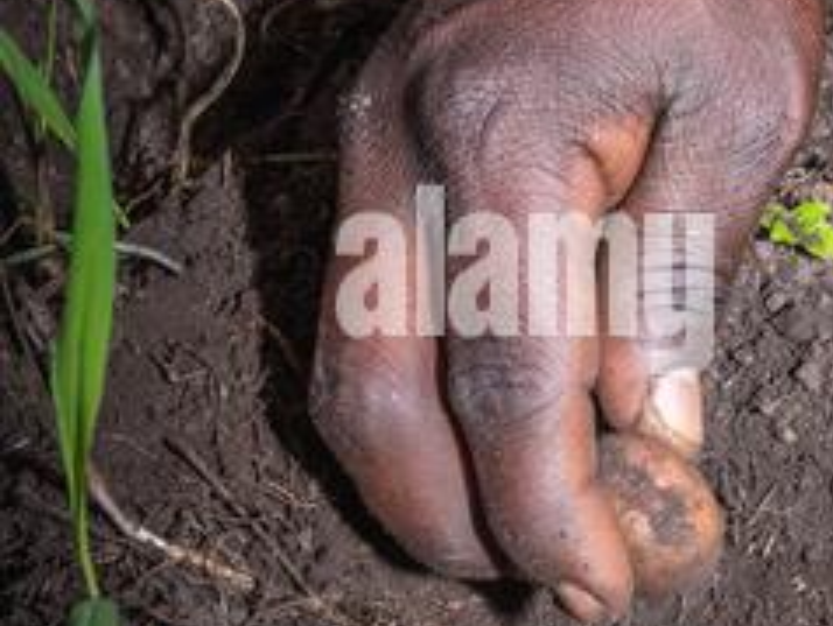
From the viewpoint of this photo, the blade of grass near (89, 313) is 0.467 meters away.
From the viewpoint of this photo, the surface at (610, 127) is 0.506 meters away.
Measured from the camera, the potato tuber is 0.525 meters away.
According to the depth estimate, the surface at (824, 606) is 0.544 meters from the camera.
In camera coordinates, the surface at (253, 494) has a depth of 0.550 meters.
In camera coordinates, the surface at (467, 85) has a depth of 0.503 meters.
